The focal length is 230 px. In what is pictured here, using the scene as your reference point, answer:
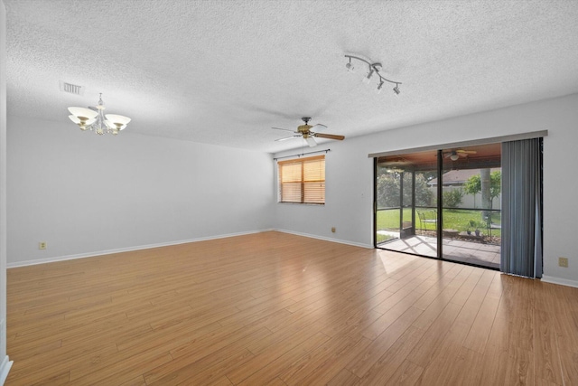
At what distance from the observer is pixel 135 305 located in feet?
8.15

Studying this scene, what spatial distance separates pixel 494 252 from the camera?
391cm

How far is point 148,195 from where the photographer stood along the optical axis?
5.08m

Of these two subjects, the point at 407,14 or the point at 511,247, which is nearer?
the point at 407,14

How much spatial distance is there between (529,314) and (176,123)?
18.0 feet

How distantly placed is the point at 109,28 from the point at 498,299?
15.1 ft

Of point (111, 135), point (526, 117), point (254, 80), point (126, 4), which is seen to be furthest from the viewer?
point (111, 135)

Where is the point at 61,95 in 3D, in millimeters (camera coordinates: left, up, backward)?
(2965, 1273, -2971)

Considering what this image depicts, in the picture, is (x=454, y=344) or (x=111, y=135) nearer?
(x=454, y=344)

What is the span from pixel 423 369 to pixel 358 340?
47 centimetres

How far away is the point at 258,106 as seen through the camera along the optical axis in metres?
3.36

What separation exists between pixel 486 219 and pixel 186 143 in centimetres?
633

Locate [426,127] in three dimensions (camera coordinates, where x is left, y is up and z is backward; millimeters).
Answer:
(-2544, 1218, -4203)

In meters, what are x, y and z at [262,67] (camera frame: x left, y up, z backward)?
(0.27, 1.28, -2.32)

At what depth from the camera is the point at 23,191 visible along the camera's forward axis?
12.6 feet

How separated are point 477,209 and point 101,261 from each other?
6606 mm

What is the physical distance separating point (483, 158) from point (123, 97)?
553 cm

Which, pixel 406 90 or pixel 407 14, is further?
pixel 406 90

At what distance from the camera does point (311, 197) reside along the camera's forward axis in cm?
649

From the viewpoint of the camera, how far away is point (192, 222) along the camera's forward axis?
5.73 meters

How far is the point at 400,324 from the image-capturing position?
2104 mm

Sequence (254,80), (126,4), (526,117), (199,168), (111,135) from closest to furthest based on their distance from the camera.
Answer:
(126,4) < (254,80) < (526,117) < (111,135) < (199,168)

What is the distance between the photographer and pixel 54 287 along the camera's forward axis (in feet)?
9.65
